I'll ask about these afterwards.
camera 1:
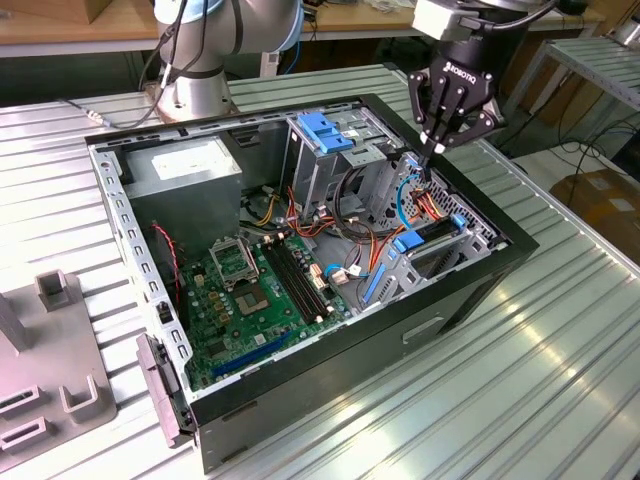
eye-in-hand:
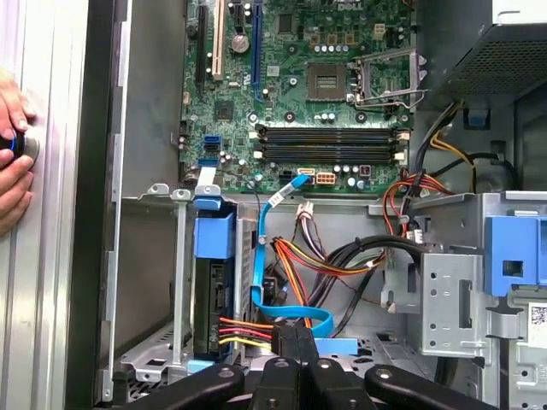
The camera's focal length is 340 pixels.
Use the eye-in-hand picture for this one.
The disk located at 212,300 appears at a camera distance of 22.2 centimetres.
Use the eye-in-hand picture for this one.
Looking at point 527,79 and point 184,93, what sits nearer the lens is point 527,79.
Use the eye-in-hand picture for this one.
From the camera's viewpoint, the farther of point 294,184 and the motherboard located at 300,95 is the motherboard located at 300,95.
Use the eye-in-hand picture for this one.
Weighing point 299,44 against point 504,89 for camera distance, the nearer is point 504,89.
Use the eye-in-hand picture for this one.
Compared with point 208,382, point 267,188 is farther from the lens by 26.2 centimetres.
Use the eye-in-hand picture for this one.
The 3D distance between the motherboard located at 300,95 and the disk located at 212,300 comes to 23.8 centimetres.
